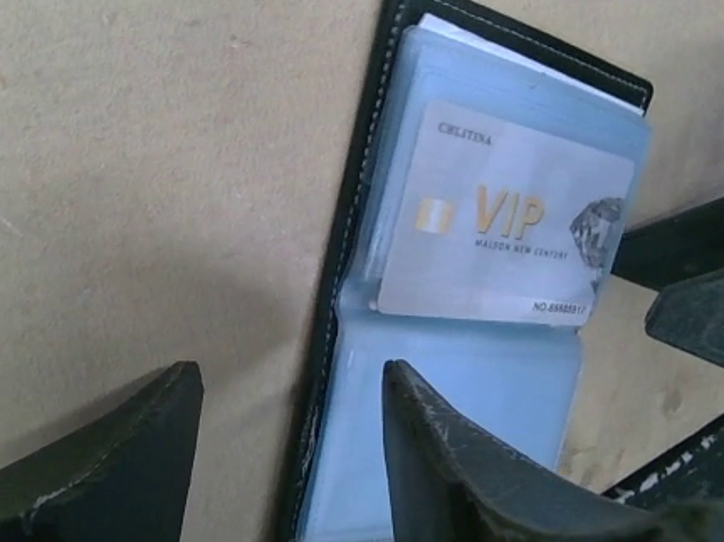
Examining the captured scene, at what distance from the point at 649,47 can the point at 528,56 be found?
0.067 m

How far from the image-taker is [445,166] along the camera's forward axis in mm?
164

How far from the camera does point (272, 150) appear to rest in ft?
0.498

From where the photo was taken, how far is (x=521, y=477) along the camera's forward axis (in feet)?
0.270

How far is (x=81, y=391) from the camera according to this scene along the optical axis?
13.9 cm

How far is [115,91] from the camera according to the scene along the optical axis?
5.08 inches

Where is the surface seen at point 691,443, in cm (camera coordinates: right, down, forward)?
(14.6, 7.7, 29.7)

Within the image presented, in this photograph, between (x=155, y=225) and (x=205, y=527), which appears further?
(x=205, y=527)

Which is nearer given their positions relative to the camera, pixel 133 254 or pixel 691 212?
pixel 133 254

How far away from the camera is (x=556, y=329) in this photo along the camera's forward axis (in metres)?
0.211

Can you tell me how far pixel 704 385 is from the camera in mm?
294

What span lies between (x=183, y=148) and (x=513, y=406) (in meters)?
0.128

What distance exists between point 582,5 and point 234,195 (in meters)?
0.124

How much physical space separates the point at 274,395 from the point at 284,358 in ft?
0.033

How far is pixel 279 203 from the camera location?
156 mm

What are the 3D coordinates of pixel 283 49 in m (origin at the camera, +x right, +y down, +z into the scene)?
(-0.018, -0.051, 0.148)

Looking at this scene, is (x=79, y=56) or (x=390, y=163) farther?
(x=390, y=163)

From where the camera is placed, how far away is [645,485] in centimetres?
27.9

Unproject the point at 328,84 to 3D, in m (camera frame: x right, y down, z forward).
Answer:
(-0.008, -0.045, 0.156)

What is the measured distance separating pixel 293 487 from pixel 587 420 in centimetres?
12.9

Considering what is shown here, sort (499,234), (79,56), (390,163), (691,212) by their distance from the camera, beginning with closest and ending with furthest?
(79,56)
(390,163)
(499,234)
(691,212)

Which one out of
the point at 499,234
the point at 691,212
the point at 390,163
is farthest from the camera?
the point at 691,212

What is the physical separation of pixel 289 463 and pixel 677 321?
0.338 feet
